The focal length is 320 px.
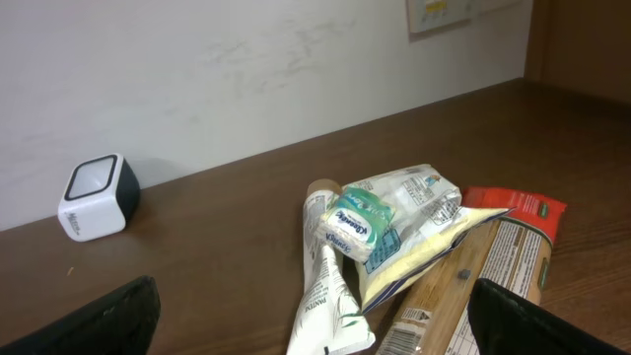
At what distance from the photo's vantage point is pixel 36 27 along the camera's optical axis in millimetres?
467

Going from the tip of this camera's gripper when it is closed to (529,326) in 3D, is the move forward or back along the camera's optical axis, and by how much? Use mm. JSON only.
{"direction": "back", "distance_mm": 26}

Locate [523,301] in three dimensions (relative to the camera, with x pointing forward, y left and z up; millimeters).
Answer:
(76, -50, -30)

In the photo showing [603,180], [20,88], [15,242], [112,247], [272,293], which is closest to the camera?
[272,293]

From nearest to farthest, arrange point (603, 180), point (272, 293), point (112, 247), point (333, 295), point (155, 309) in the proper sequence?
point (155, 309), point (333, 295), point (272, 293), point (603, 180), point (112, 247)

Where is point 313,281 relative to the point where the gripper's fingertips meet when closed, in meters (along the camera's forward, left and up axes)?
(0.171, -0.001, -0.052)

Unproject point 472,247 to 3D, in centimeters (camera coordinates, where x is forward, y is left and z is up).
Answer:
(26.7, -13.4, -5.9)

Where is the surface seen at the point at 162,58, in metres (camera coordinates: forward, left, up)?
(0.515, 0.244, 0.191)

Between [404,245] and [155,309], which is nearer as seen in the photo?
[155,309]

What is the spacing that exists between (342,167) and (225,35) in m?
0.286

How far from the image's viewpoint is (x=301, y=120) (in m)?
0.609

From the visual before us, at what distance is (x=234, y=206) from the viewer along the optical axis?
0.480 m

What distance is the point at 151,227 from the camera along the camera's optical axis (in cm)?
48.4

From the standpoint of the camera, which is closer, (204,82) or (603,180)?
(603,180)

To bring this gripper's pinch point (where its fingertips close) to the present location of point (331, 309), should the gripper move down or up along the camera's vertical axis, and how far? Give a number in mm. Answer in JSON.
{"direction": "down", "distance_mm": 63}

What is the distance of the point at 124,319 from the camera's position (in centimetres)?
7.8

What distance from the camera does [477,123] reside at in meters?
0.528

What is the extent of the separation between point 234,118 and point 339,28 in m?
0.243

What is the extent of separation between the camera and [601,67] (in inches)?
19.37

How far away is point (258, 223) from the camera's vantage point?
429mm

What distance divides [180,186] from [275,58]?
284 millimetres

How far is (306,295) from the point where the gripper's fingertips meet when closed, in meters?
0.178

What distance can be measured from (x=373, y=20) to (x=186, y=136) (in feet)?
1.274

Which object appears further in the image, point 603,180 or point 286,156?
point 286,156

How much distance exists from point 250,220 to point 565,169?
15.60 inches

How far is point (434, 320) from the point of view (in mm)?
221

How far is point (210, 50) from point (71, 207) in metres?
0.320
